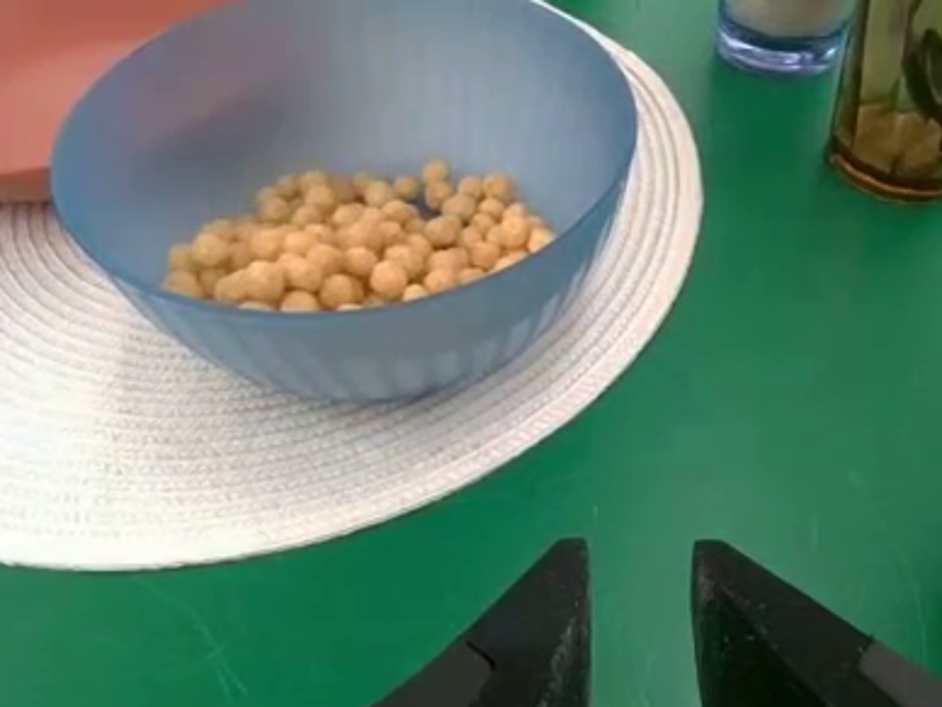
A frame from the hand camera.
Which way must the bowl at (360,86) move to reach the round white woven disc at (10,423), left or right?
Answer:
left
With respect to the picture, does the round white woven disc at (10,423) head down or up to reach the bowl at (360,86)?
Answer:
up
